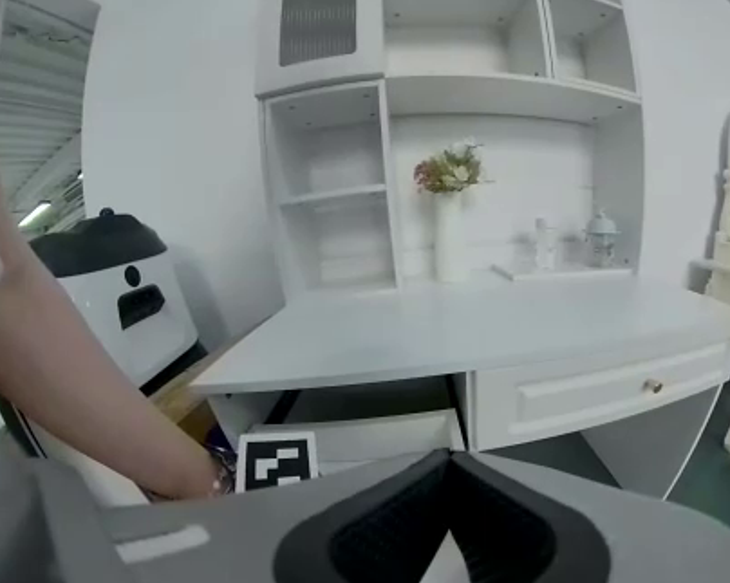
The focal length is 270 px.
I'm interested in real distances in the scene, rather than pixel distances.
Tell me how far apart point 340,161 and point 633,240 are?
2.967 feet

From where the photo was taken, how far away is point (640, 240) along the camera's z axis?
1.650ft

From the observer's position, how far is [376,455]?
1.352 feet

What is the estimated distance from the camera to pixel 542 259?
0.651 metres

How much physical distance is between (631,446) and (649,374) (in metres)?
0.592

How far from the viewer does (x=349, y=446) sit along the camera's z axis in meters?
0.414

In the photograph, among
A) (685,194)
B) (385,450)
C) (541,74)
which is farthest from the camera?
(685,194)

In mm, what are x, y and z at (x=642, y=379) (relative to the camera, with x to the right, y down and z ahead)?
(414, 132, 261)

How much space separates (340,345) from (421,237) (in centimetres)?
54.1

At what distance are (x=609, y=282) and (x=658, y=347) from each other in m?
0.326

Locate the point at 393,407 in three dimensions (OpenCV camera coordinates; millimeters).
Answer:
(47, 224, 505)

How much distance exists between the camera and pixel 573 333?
11.82 inches

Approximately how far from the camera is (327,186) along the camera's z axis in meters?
0.850

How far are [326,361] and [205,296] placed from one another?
85.6 centimetres

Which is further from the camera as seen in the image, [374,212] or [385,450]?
[374,212]

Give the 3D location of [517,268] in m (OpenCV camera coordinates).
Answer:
(0.420, -0.075, 0.681)

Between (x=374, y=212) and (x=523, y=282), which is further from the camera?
(x=374, y=212)

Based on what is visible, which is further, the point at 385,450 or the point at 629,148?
the point at 629,148

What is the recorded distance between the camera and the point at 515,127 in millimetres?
700

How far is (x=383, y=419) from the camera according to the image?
15.79 inches

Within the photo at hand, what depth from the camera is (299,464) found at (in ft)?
0.735

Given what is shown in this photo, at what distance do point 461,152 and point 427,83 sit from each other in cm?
18.6

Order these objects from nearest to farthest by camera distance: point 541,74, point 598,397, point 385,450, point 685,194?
point 598,397 → point 385,450 → point 541,74 → point 685,194
